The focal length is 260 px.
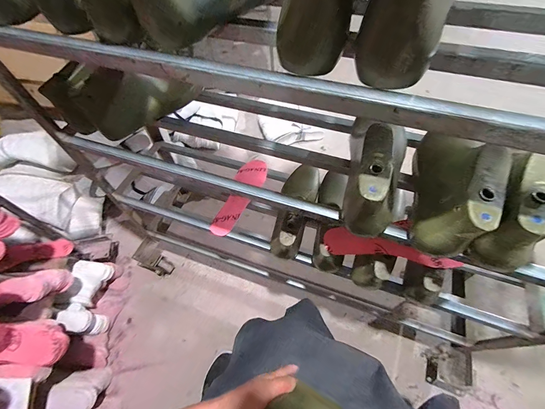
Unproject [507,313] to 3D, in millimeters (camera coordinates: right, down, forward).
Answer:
(789, 365, 877)

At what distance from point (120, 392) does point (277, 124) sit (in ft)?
3.935

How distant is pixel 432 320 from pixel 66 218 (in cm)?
128.0

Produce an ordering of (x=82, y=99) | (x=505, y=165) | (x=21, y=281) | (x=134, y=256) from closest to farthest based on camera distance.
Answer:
(x=505, y=165) < (x=82, y=99) < (x=21, y=281) < (x=134, y=256)

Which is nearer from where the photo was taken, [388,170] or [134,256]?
[388,170]

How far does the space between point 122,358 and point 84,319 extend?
0.181m

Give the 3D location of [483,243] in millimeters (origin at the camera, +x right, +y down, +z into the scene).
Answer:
(254, 47, 315)

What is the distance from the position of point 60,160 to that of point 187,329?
748 mm

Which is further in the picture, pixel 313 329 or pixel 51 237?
pixel 51 237

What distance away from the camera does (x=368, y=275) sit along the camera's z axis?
1.603 ft

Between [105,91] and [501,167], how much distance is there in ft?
1.950

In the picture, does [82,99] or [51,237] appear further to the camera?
[51,237]

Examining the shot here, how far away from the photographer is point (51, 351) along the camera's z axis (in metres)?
0.589

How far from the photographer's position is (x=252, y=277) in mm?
958

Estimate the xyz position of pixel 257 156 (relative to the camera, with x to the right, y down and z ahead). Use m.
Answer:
(-0.077, -0.243, 1.319)

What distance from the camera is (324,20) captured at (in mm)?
209

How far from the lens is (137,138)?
3.090 feet

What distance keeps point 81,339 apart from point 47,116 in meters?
0.713

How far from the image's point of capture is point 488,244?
12.20 inches

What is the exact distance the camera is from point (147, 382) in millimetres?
806

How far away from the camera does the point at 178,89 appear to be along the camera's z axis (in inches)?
20.80

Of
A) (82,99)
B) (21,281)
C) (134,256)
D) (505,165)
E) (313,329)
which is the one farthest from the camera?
(134,256)

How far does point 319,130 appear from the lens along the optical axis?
4.235ft
